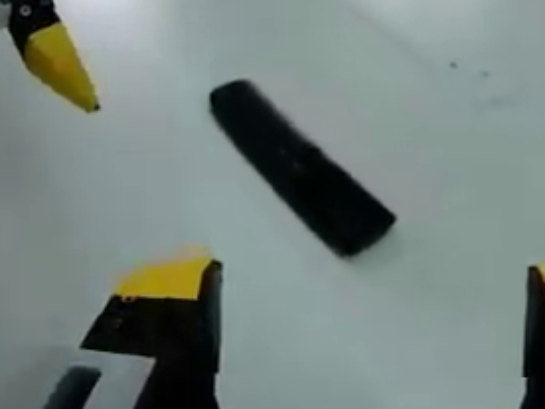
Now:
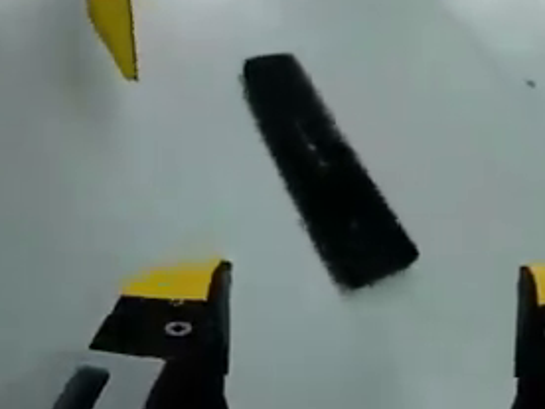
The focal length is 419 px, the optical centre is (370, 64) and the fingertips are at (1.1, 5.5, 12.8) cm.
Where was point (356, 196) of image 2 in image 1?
[332, 185]
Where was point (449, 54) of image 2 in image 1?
[375, 52]
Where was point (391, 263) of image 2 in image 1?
[372, 230]
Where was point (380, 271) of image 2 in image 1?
[364, 238]
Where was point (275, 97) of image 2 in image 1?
[242, 118]
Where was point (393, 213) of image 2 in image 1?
[367, 191]
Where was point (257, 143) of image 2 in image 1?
[234, 155]
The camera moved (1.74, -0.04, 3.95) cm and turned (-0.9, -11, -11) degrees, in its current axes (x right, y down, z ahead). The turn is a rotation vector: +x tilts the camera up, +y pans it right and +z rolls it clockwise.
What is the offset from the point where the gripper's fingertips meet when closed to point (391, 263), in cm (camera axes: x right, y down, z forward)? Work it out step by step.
Same point in image 1: (372, 230)
Lens distortion: too large to triangulate
Depth ~ 17.6 cm
Right of the camera ~ 1.0 cm
Down from the camera ~ 9.1 cm
Offset = (right, down, depth) - fingertips = (1.0, 9.1, 17.6) - (1.1, 5.5, 12.8) = (-0.1, 3.6, 4.8) cm
If I closed now, would that point be between the fingertips? no
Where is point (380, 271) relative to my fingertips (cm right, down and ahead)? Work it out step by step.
Same point in image 1: (364, 238)
Lens distortion: too large to triangulate
Depth ~ 17.3 cm
Right of the camera ~ 0.4 cm
Down from the camera ~ 9.4 cm
Offset = (right, down, depth) - fingertips = (0.4, 9.4, 17.3) - (1.1, 5.5, 12.8) = (-0.7, 3.9, 4.5) cm
If I closed now, would that point be between the fingertips? no
